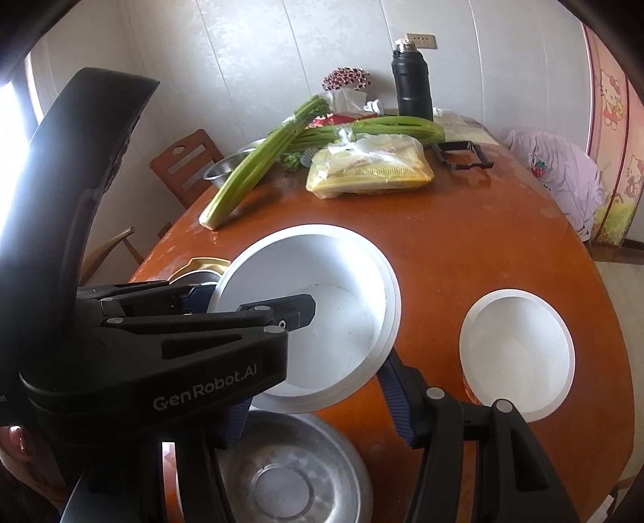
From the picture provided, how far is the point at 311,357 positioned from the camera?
0.489 feet

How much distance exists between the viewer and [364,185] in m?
0.37

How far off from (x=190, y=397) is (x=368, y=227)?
323mm

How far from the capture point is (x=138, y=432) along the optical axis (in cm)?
3.8

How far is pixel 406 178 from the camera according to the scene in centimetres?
34.8

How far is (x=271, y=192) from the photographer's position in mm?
494

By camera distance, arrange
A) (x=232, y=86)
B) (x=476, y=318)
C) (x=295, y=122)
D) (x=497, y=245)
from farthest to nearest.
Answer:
(x=232, y=86) > (x=295, y=122) > (x=497, y=245) > (x=476, y=318)

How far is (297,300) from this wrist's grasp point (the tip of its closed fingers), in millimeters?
29

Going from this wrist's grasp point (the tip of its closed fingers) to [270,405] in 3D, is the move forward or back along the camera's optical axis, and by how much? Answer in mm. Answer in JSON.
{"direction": "back", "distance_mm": 30}

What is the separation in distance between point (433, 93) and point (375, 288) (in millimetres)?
1128

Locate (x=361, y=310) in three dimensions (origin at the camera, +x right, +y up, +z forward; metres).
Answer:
(0.028, -0.019, 0.160)

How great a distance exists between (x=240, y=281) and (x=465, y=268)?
0.796 ft

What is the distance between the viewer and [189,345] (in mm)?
62

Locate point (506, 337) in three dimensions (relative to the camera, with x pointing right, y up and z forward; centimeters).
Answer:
(17.5, -5.2, 17.8)

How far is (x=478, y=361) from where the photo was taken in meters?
0.18

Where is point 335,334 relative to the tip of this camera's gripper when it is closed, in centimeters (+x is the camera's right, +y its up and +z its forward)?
(0.9, 0.2, 2.6)

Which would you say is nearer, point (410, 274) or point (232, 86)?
point (410, 274)

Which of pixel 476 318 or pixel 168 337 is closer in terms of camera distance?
pixel 168 337

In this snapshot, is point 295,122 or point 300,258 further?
point 295,122

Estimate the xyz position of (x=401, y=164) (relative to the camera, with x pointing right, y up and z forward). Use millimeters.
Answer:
(133, 189, 354)

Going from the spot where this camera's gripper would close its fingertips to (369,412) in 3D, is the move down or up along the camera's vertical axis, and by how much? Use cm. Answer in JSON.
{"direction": "down", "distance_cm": 7.2}

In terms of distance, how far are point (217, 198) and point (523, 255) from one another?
0.50 metres

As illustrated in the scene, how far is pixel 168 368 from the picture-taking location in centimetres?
4.6

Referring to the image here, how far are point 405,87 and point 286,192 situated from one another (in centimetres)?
45.5

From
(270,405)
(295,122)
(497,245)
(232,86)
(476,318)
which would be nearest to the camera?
(270,405)

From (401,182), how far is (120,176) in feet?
4.15

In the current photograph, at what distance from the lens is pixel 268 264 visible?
0.16 meters
